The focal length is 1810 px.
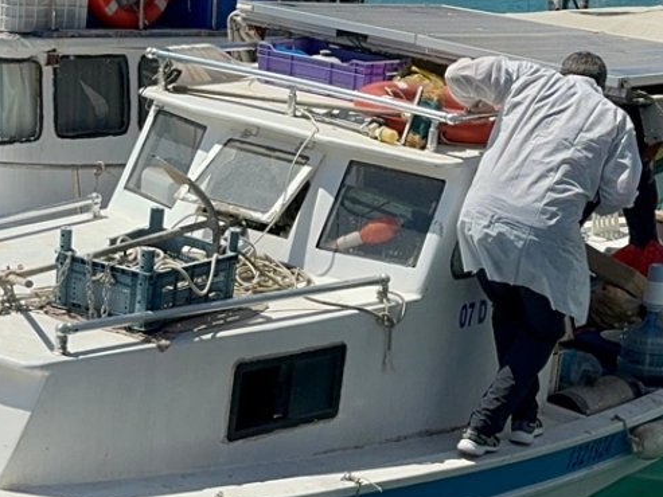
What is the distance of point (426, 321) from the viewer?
8.90m

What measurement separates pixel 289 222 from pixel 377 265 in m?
0.58

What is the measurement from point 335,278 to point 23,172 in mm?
4746

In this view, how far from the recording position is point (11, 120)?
1318 cm

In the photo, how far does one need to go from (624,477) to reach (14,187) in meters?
5.10

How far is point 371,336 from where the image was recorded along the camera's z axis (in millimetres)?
8682

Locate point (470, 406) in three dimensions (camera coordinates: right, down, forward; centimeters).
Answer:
(71, 82, 935)

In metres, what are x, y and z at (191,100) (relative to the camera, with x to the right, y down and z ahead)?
(-0.75, -0.80, 9.89)

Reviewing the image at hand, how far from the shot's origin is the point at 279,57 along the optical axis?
1008cm

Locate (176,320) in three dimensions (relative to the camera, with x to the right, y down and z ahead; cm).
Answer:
(-69, 32, 831)

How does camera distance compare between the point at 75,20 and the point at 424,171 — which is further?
the point at 75,20

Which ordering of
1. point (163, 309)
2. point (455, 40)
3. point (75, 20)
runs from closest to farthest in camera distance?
point (163, 309)
point (455, 40)
point (75, 20)

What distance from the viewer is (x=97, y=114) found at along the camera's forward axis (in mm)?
13525

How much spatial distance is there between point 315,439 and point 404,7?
4.04 metres

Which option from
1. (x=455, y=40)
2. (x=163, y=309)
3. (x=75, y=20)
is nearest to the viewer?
(x=163, y=309)

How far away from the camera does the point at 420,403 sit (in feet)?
29.7

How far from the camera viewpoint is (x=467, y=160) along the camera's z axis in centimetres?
885

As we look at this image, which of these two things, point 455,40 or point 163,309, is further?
point 455,40

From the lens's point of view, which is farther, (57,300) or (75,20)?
(75,20)

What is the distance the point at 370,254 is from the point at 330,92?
3.27 ft

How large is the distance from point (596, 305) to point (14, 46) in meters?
4.85

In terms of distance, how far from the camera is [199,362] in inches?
324

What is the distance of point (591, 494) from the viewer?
10.0m
